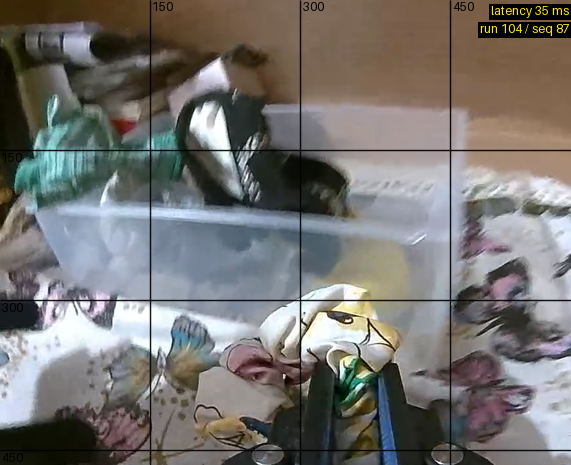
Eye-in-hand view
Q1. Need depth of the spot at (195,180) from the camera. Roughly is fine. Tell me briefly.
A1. From where the picture was taken, the spot at (195,180) is about 0.24 m away.

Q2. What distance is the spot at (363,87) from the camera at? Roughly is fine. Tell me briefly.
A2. Looking through the camera, the spot at (363,87) is about 0.38 m away.

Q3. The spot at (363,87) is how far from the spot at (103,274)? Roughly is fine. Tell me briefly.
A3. The real-world distance between the spot at (103,274) and the spot at (363,87) is approximately 0.29 m.

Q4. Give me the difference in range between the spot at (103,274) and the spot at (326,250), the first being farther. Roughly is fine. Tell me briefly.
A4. The front-to-back separation from the spot at (326,250) back to the spot at (103,274) is 0.07 m.

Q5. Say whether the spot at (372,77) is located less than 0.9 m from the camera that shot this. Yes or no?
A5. Yes

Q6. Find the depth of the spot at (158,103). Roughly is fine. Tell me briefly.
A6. The distance between the lens and the spot at (158,103) is 0.39 m.

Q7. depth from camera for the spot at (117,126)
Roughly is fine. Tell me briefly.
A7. The estimated depth of the spot at (117,126) from the camera is 0.38 m.

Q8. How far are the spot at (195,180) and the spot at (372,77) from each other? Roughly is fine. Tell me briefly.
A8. The spot at (195,180) and the spot at (372,77) are 0.22 m apart.

